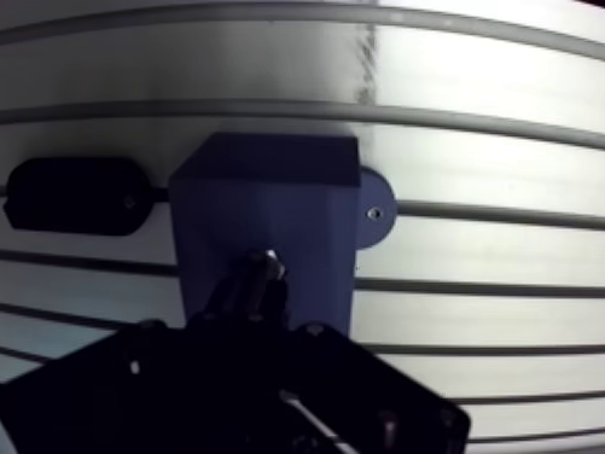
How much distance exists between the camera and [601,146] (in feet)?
0.720

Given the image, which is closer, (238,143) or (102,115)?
(238,143)

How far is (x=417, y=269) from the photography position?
26.0 centimetres

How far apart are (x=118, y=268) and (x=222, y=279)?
0.144 m

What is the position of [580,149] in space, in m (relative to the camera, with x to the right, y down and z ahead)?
(0.151, -0.044, 0.217)

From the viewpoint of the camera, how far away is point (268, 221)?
0.581ft

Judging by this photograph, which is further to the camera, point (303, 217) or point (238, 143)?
point (238, 143)

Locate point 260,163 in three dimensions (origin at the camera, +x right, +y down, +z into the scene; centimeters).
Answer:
(-1.8, -2.6, 19.1)

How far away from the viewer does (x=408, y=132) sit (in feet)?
0.740

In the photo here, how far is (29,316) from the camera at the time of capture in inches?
12.26

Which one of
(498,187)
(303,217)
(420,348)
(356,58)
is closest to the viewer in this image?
(303,217)

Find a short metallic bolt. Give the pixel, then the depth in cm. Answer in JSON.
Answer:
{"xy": [278, 267], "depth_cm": 18.3}

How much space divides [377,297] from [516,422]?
172 millimetres

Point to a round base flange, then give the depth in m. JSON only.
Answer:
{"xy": [376, 208], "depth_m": 0.237}

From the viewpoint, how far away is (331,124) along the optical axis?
22.8 centimetres

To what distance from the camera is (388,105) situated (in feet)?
0.721

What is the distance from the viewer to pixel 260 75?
22.0cm

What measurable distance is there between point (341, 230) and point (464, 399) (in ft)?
0.690
